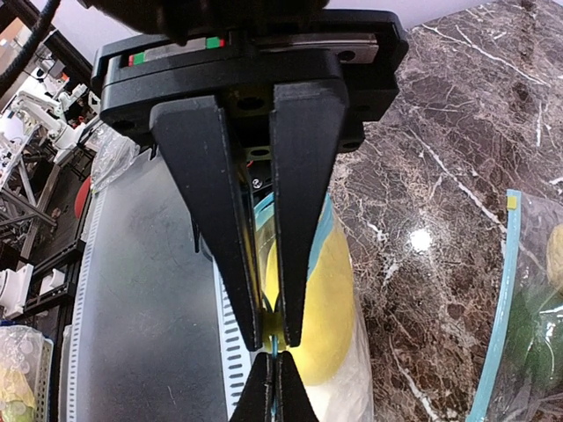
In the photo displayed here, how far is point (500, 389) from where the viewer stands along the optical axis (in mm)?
157

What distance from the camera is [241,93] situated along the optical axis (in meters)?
0.075

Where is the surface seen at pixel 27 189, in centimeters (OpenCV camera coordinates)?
(-273.8, -24.8, 258.6)

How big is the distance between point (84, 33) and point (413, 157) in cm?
62.7

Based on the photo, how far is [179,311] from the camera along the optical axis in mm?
382

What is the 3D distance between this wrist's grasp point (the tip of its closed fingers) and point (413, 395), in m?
0.208

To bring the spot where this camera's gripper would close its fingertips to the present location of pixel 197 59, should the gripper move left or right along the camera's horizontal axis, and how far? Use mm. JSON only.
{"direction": "left", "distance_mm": 21}

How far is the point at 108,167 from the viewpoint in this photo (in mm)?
701

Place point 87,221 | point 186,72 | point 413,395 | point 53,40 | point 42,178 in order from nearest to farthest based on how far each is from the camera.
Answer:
point 186,72 < point 413,395 < point 53,40 < point 87,221 < point 42,178

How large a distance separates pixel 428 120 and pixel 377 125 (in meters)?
0.073

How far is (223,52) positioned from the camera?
0.072m

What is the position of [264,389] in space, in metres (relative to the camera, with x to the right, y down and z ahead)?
(-0.002, 0.047, 0.070)

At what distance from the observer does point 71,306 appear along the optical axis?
51.9cm

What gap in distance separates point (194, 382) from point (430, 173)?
0.375 meters

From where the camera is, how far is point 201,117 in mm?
71

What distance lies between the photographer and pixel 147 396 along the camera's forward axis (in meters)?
0.332

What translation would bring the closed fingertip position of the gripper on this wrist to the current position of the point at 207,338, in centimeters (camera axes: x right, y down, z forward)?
(-8.1, 10.3, 24.8)

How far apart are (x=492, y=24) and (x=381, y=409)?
2.115ft

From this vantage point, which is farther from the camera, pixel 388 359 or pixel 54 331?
pixel 54 331

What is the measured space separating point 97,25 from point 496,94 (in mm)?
702

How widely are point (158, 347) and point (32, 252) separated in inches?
132.52

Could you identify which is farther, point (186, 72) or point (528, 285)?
point (528, 285)

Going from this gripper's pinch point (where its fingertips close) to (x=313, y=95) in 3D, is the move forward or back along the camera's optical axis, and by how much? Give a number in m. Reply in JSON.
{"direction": "back", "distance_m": 0.023}

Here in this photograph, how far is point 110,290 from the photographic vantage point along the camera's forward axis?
0.478m

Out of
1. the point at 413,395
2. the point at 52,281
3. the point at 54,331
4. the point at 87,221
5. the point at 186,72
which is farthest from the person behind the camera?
the point at 87,221

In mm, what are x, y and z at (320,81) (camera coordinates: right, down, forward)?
(12, -33, 71)

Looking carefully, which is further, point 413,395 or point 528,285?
point 413,395
